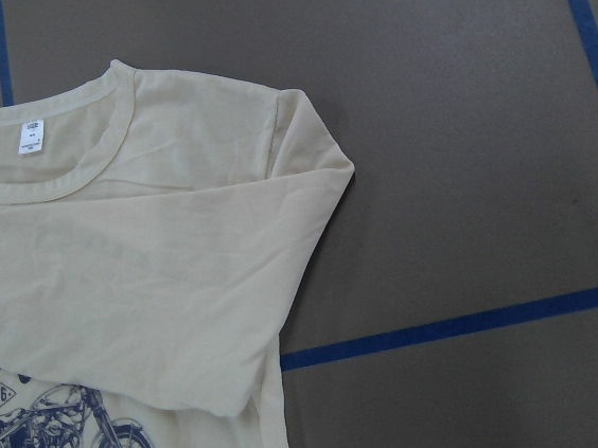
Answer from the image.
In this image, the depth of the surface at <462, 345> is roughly 0.27 meters.
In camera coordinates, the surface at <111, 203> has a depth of 0.35 meters.
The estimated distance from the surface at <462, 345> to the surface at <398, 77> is 0.16 meters.
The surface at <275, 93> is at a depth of 0.31 meters.
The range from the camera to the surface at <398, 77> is 0.30 meters.
